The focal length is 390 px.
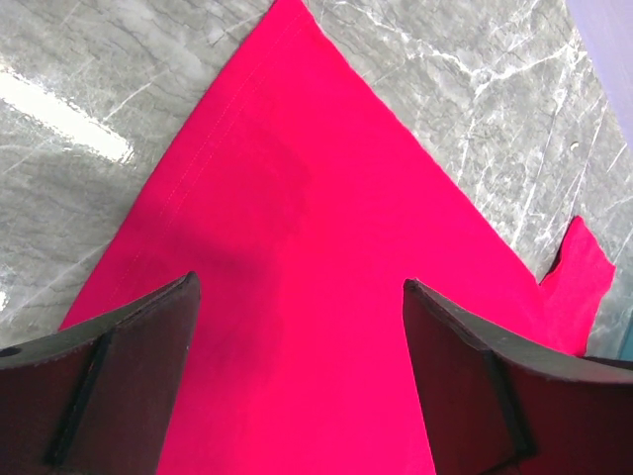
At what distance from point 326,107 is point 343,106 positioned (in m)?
0.014

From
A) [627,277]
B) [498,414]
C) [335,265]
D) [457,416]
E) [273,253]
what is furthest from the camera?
[627,277]

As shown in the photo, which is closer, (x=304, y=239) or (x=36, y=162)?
(x=36, y=162)

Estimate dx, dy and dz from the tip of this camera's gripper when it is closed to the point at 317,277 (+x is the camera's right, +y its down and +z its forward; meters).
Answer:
(0.008, 0.009, 0.126)

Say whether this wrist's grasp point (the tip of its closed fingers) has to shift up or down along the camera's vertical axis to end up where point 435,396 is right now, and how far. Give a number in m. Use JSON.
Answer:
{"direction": "down", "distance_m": 0.026}

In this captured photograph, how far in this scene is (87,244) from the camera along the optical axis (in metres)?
0.197

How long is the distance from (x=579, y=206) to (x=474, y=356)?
0.507m

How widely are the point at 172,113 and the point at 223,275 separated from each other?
97mm

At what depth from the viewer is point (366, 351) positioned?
30.9cm

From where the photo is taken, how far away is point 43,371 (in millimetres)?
66

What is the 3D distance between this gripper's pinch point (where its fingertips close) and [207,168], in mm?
109

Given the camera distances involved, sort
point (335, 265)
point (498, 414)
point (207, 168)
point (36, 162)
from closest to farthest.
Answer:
1. point (498, 414)
2. point (36, 162)
3. point (207, 168)
4. point (335, 265)

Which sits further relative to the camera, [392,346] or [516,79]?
[516,79]

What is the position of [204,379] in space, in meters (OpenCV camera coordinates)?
(-0.069, 0.086, 0.238)

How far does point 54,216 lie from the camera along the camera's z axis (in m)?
0.187

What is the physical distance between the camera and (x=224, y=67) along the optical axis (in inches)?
8.60

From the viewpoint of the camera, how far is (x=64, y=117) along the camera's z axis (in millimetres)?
183

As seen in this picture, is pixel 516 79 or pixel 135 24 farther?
pixel 516 79

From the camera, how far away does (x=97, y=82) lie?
0.615ft

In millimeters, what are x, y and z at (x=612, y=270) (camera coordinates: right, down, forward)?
(439, 45, 564)

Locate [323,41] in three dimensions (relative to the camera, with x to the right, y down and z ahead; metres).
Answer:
(0.006, -0.129, 0.249)

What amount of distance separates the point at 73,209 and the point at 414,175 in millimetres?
237

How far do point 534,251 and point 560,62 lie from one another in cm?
20.5

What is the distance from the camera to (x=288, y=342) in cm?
26.9

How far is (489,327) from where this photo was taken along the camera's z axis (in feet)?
0.313

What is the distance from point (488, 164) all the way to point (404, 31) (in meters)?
0.153

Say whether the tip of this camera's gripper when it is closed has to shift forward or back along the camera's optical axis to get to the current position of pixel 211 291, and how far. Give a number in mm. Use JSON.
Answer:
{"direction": "forward", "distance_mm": 85}
